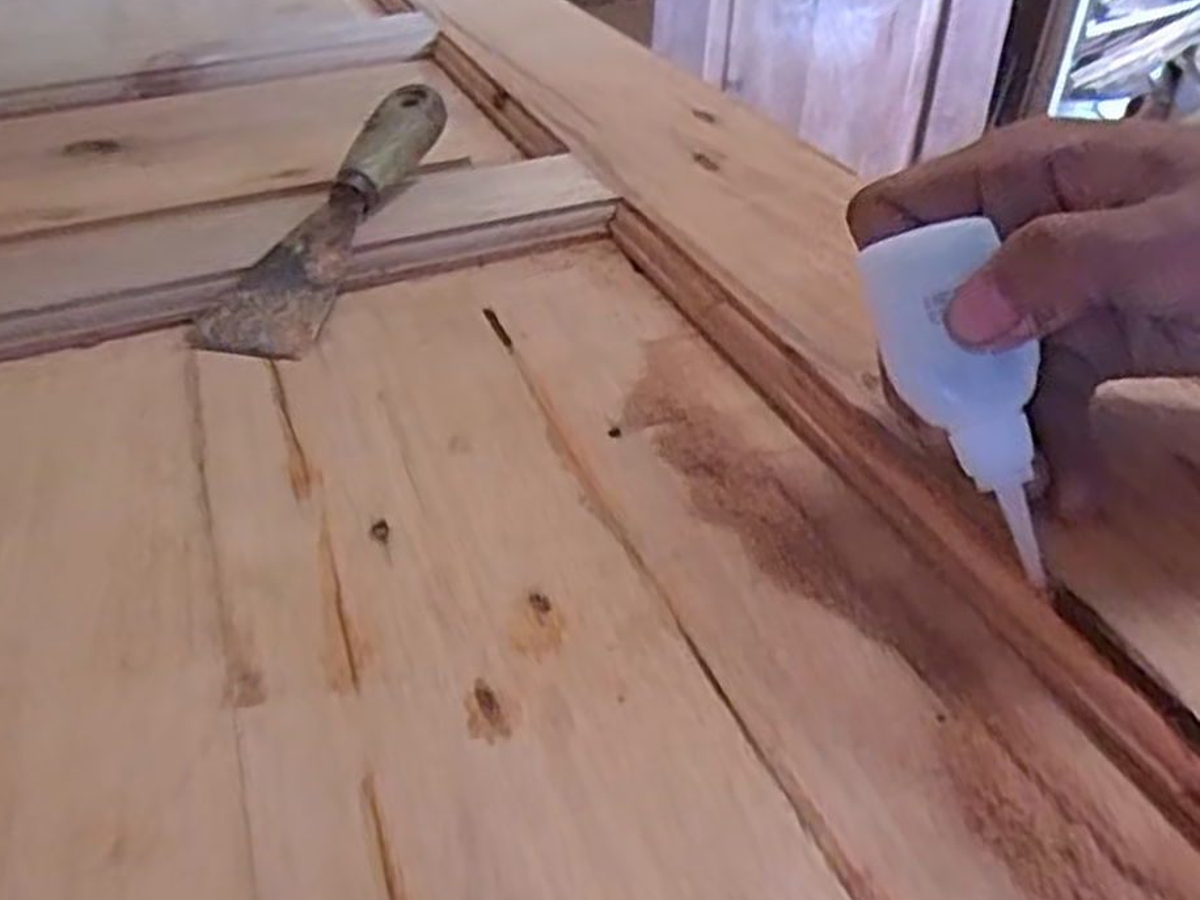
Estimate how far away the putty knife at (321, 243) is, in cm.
41.3
